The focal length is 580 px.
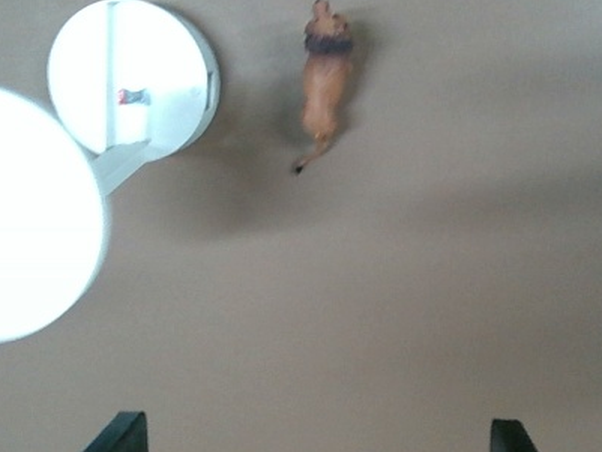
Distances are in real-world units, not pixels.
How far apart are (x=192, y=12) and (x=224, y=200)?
0.486 feet

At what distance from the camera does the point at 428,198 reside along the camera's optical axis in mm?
472

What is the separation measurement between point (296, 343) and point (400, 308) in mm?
97

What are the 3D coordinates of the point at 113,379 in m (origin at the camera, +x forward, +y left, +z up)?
(0.550, 0.171, -0.141)

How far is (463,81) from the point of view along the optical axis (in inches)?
17.53

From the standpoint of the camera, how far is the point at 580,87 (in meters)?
0.44

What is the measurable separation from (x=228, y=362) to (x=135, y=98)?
24.1 centimetres

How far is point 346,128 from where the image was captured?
46.5 cm

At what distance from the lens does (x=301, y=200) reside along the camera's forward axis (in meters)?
0.48

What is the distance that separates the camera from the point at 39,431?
22.61 inches

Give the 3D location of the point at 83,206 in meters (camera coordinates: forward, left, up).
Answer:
(0.273, 0.098, 0.009)

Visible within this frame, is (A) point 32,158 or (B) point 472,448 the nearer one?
(A) point 32,158

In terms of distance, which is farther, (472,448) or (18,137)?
(472,448)

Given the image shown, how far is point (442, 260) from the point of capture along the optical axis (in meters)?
0.48

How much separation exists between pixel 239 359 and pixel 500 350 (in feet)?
0.77

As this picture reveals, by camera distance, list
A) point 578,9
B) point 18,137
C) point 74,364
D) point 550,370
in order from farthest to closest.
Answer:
point 74,364 > point 550,370 > point 578,9 > point 18,137

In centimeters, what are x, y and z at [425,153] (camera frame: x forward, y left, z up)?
(46.3, -10.1, 5.8)

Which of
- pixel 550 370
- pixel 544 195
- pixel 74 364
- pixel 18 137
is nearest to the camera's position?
pixel 18 137

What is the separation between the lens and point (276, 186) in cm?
48.4

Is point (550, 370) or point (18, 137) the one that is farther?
point (550, 370)

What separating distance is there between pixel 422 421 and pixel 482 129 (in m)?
0.27

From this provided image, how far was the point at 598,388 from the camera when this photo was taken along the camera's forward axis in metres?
0.50

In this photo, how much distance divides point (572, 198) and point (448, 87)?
0.14 m
